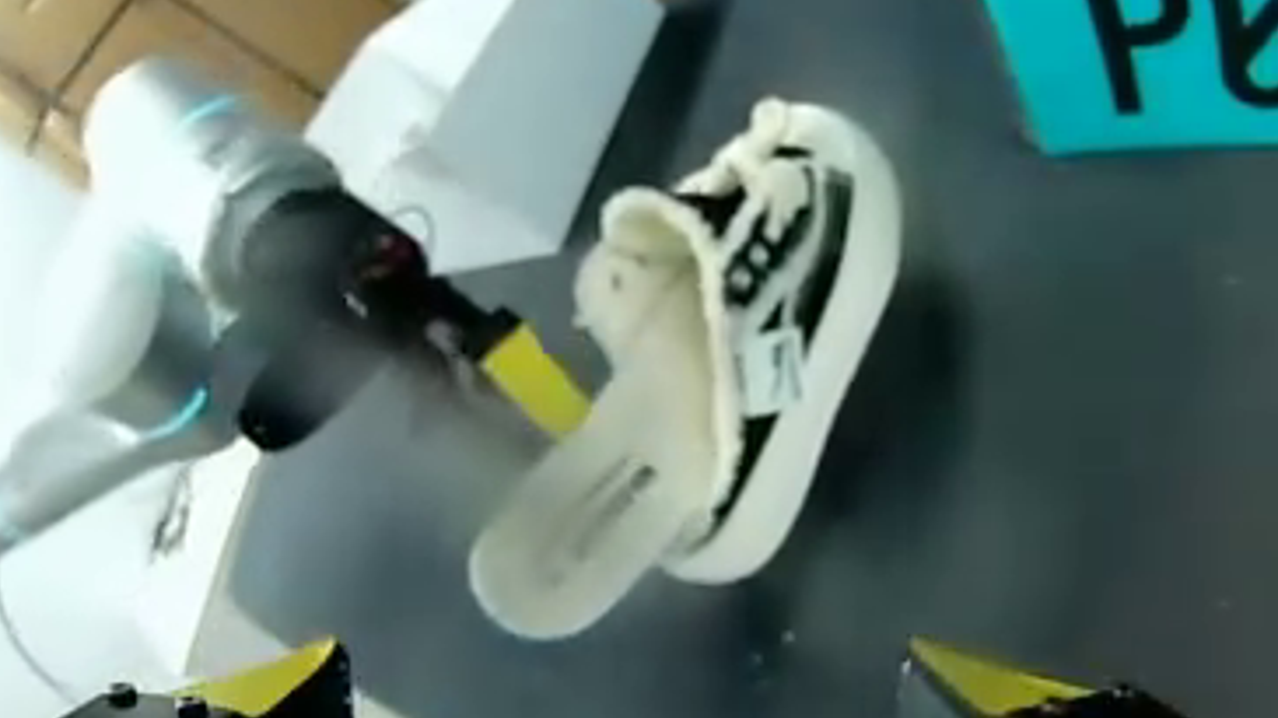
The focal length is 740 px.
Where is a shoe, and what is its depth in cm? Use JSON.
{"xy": [719, 362], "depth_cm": 29.6}
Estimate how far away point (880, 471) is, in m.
0.317
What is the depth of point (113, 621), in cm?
127.1
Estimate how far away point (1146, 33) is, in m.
0.228
